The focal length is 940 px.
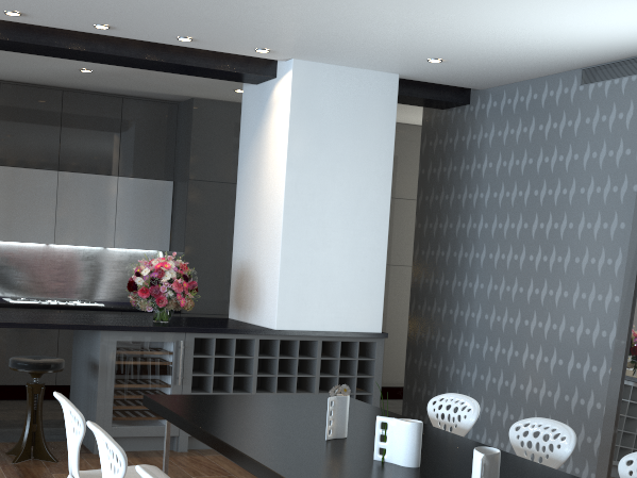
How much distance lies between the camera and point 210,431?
405cm

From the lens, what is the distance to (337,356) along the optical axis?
751 centimetres

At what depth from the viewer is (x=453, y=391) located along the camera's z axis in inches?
323

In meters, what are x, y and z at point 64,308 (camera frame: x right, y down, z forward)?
(-2.38, 0.65, 8.66)

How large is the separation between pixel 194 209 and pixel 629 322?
444 cm

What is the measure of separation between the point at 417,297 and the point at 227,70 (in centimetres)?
288

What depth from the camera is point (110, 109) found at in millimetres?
9280

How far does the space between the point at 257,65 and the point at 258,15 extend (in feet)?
4.74

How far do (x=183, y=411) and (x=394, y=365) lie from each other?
6016 mm

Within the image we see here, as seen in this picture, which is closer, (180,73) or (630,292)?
(630,292)

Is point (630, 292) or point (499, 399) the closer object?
point (630, 292)

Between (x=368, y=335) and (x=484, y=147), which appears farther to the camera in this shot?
(x=484, y=147)

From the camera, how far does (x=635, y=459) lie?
3.91 m

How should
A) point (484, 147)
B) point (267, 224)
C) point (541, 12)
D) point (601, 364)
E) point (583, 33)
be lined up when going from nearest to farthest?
1. point (541, 12)
2. point (583, 33)
3. point (601, 364)
4. point (267, 224)
5. point (484, 147)

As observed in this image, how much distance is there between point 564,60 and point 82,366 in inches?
164

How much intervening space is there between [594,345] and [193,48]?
3.64 metres

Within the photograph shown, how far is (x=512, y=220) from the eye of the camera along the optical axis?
768cm

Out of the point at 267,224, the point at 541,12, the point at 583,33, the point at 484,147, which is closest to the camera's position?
the point at 541,12

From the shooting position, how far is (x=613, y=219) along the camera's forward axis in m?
6.71

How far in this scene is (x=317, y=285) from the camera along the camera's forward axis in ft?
24.1

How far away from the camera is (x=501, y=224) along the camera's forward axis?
779 centimetres

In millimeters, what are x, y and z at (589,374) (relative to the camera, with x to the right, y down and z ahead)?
(1898, 954, 6788)

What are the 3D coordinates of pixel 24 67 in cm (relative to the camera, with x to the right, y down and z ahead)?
(-256, -150, 812)
